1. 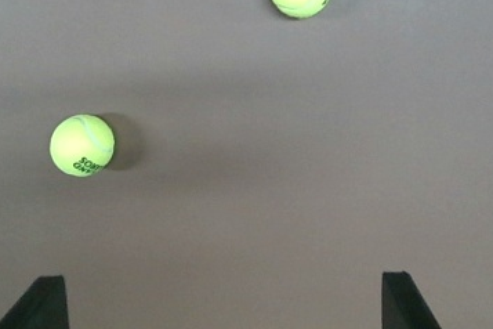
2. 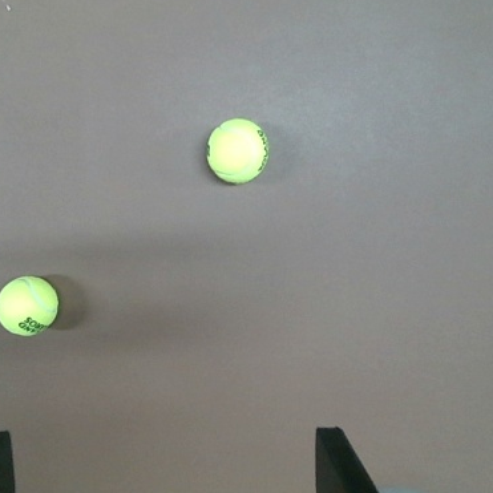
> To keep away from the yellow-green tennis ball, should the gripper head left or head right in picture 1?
right
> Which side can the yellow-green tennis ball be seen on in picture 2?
left
